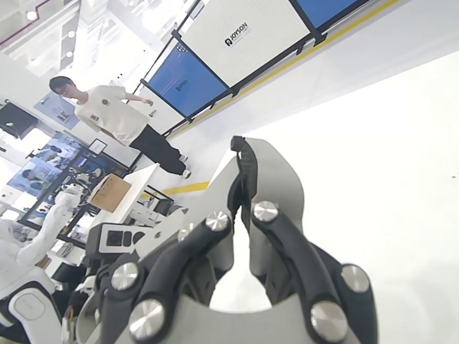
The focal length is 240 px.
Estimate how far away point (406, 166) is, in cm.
30.2
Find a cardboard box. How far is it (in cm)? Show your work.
Location: (107, 195)
Opposite edges: (99, 208), (119, 177)
Size in pixels = √((119 − 99)² + (208 − 177)²) = 37 px
Physical size ≈ 24.3 cm
Distance from the camera = focal length × physical size / size in pixels = 240 × 24.3 / 37 = 157.6 cm
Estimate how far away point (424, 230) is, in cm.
24.7
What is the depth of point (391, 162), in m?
0.321
